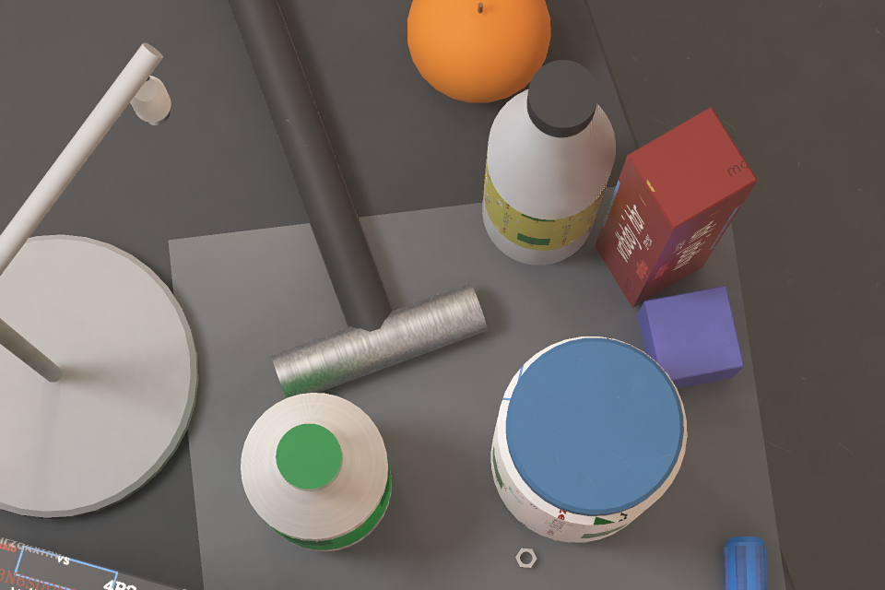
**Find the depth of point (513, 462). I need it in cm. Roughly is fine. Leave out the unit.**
98

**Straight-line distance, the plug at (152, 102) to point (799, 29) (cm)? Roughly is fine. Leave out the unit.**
128

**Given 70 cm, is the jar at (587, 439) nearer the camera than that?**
No.

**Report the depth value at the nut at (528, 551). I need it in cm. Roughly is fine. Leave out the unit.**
111

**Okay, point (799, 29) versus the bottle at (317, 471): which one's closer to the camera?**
bottle at (317, 471)

